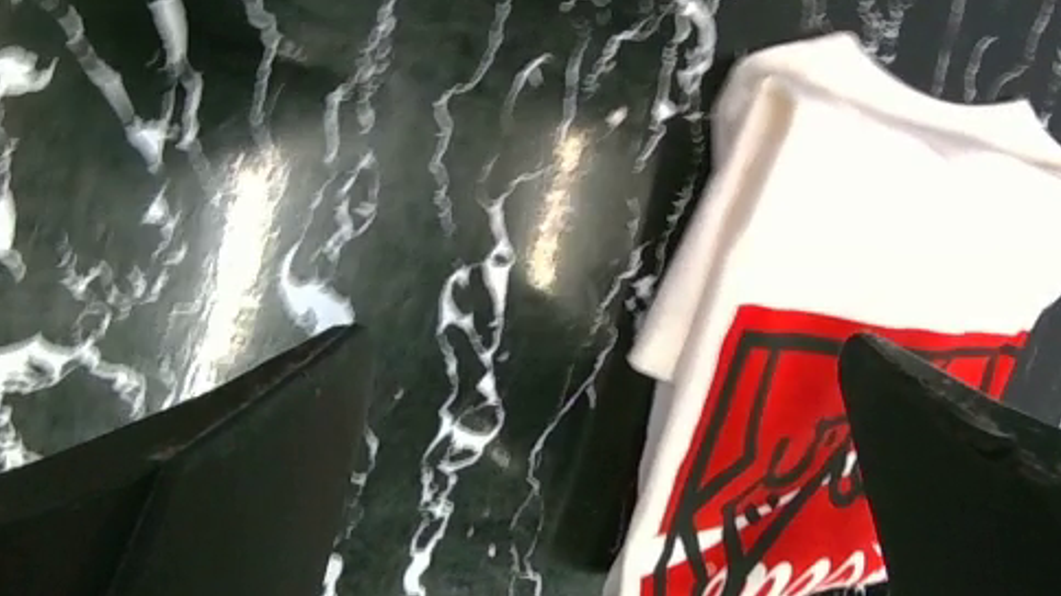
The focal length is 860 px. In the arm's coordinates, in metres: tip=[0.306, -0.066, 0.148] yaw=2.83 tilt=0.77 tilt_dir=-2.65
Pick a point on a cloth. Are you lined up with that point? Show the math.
Cloth: pixel (893, 211)
Where the gripper would land, going straight down: (351, 170)
Error right in the picture ≈ 0.204 m
Error up in the picture ≈ -0.036 m
Picture right, in the arm's axes = (cos(yaw), sin(yaw)) = (cos(2.83), sin(2.83)) = (-0.952, 0.307)
Picture up, in the arm's axes = (-sin(yaw), cos(yaw)) = (-0.307, -0.952)
Move = error right × picture right + error up × picture up = 0.204 × (-0.952, 0.307) + (-0.036) × (-0.307, -0.952) = (-0.183, 0.097) m
Target = tip + move = (0.306, -0.066) + (-0.183, 0.097) = (0.123, 0.031) m
Length of the move = √((-0.183)² + 0.097²) = 0.207 m
Lined up (within 0.02 m)? 0.207 ≥ 0.02, so no
